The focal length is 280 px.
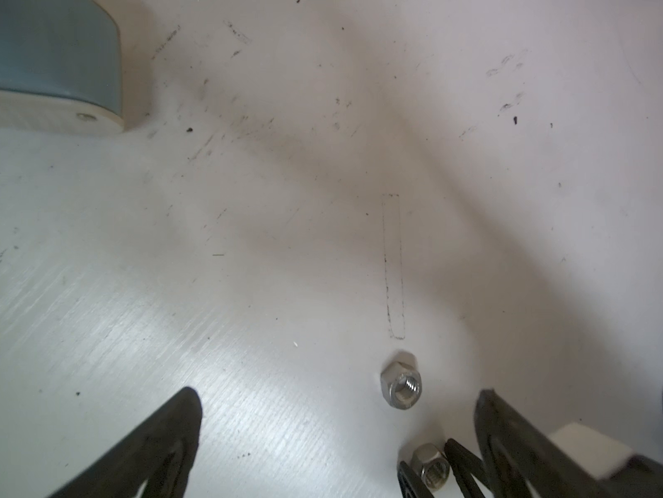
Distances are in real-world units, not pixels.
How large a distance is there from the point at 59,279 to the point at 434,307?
0.208 meters

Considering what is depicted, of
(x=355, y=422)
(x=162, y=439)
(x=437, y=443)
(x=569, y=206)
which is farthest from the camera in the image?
(x=569, y=206)

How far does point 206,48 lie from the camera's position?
0.141 metres

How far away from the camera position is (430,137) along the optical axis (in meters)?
0.183

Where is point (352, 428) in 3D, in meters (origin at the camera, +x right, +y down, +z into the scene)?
(0.014, 0.109, 0.181)

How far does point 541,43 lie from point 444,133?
11.3cm

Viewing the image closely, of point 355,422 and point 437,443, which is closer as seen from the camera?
point 355,422

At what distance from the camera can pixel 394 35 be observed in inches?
6.70

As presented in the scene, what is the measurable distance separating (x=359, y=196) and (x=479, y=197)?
94mm

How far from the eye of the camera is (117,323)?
0.138 metres

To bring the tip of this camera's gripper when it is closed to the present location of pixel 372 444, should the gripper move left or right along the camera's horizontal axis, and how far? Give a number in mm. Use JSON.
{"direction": "right", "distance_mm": 26}

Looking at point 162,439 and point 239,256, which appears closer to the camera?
point 162,439

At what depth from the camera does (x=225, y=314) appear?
153mm

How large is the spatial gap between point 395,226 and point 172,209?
0.128 m

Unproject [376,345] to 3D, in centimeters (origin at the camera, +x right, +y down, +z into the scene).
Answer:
(2.9, 5.9, 18.2)

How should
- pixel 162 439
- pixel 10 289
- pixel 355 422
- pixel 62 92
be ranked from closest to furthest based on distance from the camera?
pixel 162 439, pixel 62 92, pixel 10 289, pixel 355 422

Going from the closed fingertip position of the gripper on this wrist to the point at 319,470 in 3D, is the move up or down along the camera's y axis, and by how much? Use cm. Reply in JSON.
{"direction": "down", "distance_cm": 8.0}

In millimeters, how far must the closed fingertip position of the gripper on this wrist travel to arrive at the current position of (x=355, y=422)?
104

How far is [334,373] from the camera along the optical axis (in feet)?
0.572

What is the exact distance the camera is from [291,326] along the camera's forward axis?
164 mm

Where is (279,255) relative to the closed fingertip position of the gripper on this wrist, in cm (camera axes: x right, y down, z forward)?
(-3.1, -4.7, 6.5)

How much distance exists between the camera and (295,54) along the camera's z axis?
15.4cm

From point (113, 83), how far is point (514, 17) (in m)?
0.253

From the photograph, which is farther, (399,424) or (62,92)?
(399,424)

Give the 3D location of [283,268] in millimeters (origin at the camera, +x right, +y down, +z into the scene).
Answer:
(-27, 10, 160)

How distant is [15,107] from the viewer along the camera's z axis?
0.103 meters
